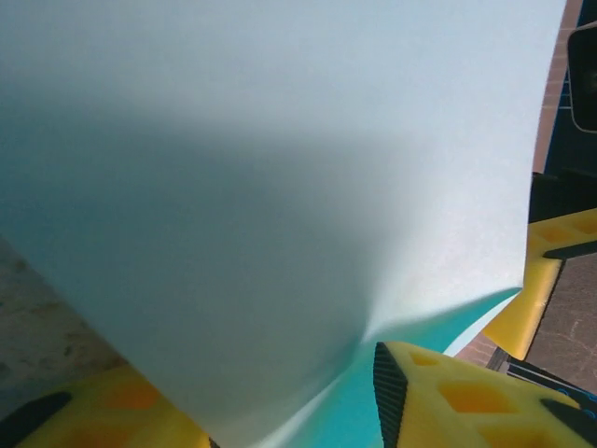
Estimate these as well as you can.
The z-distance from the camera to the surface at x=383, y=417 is 0.085 meters.
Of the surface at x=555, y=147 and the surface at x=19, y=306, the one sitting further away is the surface at x=555, y=147.
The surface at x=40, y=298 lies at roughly 0.067 meters from the camera.
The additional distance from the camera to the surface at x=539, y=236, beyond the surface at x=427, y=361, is 0.040 meters.
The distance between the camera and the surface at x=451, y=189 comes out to 0.096 meters.
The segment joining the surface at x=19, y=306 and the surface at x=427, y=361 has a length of 0.079 meters.
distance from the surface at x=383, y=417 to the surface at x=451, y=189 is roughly 0.059 meters
